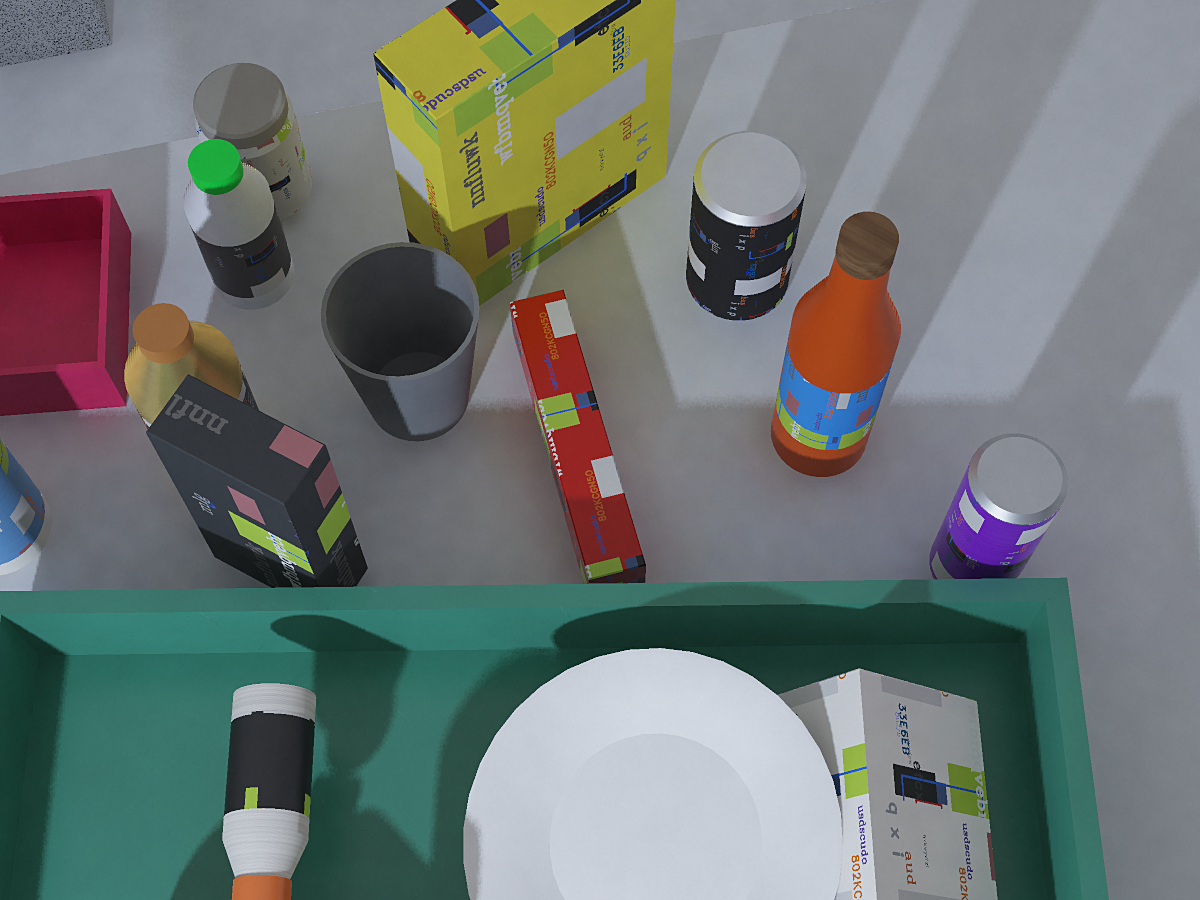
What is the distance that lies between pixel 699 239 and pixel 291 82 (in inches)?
49.73

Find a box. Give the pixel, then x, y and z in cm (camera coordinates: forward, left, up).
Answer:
(257, 490), at (89.3, 17.2, -2.0)

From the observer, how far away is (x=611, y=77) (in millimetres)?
1032

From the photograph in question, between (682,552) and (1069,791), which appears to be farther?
(682,552)

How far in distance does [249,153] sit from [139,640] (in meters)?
0.304

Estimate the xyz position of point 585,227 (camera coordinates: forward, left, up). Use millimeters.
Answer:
(1156, 9, 145)

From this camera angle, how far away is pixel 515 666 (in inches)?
40.78

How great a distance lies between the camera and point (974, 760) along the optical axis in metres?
0.956

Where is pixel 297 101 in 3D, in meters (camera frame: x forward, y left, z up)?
(2.194, 0.374, 0.430)

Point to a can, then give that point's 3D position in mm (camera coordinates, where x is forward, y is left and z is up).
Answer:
(744, 224), at (1026, -83, 130)

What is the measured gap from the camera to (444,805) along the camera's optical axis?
100.2 centimetres

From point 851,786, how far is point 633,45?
435 mm

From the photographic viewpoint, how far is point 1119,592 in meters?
1.057

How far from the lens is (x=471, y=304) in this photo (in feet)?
3.368

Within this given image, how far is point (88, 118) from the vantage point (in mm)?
2184

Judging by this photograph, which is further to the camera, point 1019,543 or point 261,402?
point 261,402

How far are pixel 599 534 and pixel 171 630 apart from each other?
0.815 feet

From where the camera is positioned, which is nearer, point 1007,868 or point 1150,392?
point 1007,868

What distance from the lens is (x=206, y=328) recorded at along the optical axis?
3.256 ft
